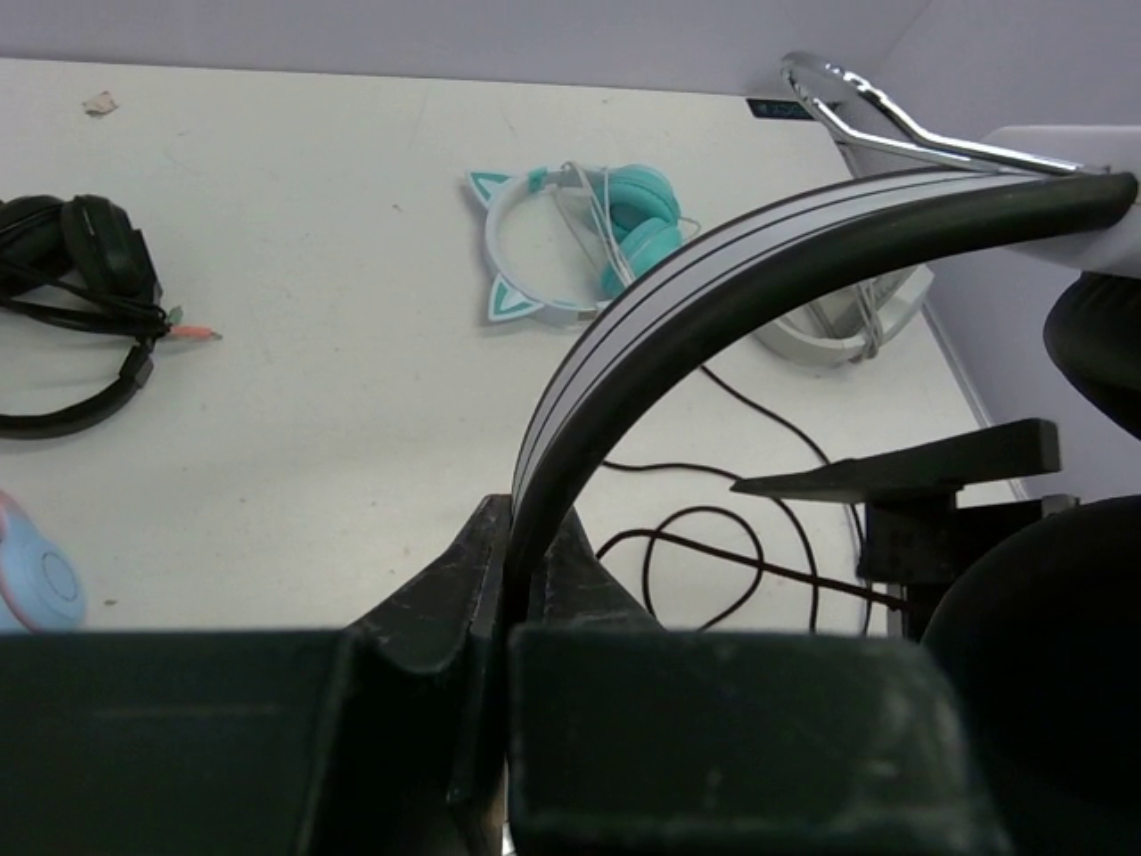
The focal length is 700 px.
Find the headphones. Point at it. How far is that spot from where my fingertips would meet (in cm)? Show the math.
Where the fingertips would meet: at (532, 513), depth: about 14.9 cm
Headphones: at (632, 204), depth: about 66.7 cm
Forward = object depth - fingertip depth = 66.7 - 14.9 = 51.8 cm
Right of the fingertips: about 7.7 cm
Down from the fingertips: about -23.7 cm
Total distance = sqrt(forward^2 + right^2 + down^2) = sqrt(51.8^2 + 7.7^2 + (-23.7)^2) = 57.5 cm
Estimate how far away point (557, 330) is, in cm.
66.0
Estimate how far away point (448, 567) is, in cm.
10.2
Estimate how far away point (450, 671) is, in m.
0.062
